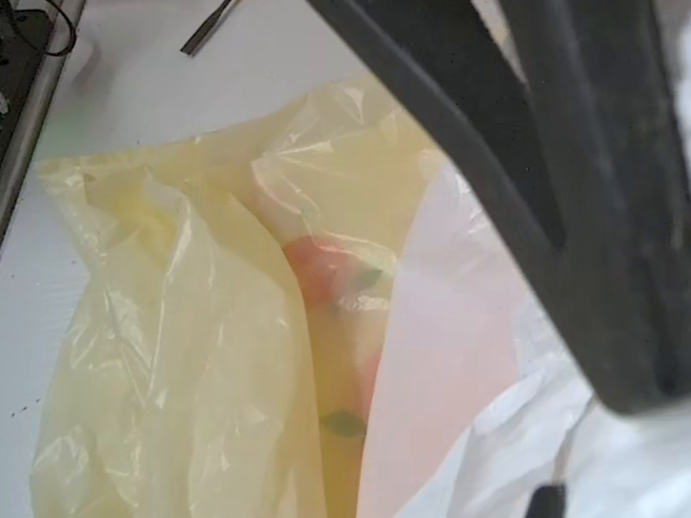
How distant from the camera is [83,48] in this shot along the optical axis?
0.57 m

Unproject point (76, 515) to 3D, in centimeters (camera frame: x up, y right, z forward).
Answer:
(-9.7, -10.5, 37.4)

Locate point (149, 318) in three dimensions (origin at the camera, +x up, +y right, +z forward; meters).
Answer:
(-0.021, -0.081, 0.373)

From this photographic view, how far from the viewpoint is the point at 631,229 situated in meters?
0.06

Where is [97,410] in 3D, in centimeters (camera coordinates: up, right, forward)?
(-6.2, -10.8, 40.4)

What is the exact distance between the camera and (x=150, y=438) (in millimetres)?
350

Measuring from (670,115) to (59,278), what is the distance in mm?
450

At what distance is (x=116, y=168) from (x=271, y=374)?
0.15m

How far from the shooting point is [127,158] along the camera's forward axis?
0.44 metres

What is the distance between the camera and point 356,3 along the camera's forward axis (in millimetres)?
89

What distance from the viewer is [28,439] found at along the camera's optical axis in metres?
0.42

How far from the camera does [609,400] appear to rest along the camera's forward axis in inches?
3.01

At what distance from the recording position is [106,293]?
15.49 inches

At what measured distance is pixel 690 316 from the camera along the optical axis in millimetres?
63
